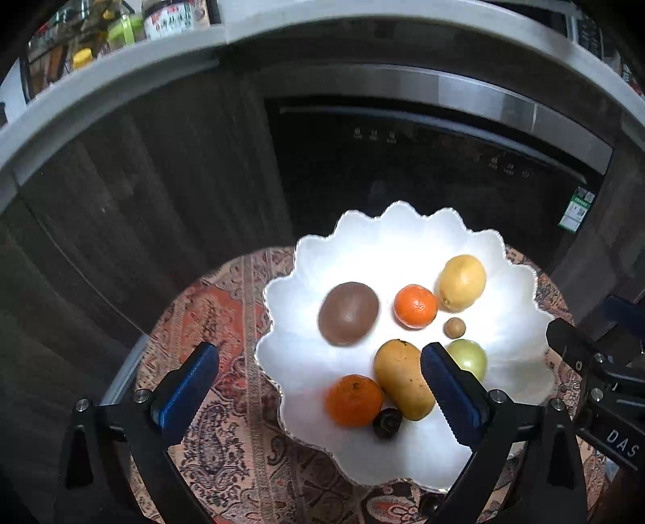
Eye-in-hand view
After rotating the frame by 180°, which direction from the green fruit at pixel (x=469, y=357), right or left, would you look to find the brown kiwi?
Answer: right
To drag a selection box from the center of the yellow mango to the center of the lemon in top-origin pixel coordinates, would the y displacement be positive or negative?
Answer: negative
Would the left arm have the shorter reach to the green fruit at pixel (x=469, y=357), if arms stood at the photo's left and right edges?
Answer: no
